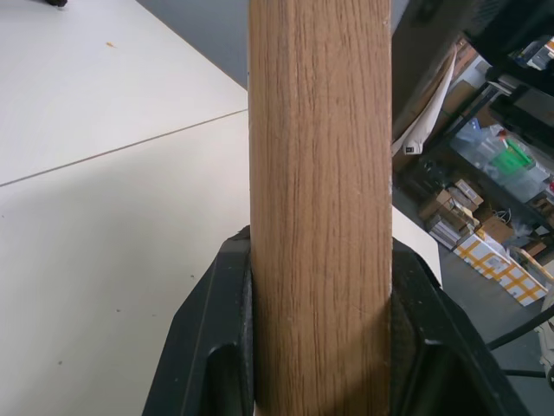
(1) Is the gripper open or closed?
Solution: The gripper's fingers are partly open, with a wood-grained piece between them.
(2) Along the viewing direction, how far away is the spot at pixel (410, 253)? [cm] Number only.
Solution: 8
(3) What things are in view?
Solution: A wood-grained piece, black gripper fingers, a white tabletop, cardboard boxes, a dark shelf, clear plastic containers and something green are in view.
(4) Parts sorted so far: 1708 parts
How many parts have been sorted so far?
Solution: So far, 1708 parts have been sorted.
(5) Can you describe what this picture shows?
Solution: A black gripper holds a flat, wood-grained brown piece above a white tabletop, with a cluttered area of boxes and a shelf in the background on the right.
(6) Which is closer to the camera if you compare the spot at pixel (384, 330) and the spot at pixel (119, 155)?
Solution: spot at pixel (384, 330)
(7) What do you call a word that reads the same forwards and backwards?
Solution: It is called a palindrome.
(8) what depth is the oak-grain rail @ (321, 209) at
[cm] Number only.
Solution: 7
